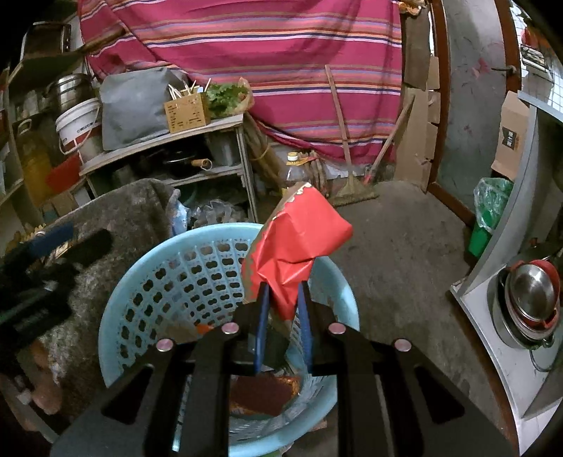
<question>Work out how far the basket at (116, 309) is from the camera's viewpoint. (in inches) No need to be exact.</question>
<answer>The depth is 7 in.</answer>
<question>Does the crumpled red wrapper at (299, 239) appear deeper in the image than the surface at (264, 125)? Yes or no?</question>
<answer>No.</answer>
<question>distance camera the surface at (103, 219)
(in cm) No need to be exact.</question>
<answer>Looks like 33 cm.</answer>
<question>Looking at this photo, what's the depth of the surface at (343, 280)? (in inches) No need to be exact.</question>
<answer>About 7 in.</answer>
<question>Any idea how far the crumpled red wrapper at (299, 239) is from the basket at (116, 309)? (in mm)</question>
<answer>About 206 mm, straight-line.</answer>
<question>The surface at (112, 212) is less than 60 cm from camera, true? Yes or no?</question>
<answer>Yes.</answer>
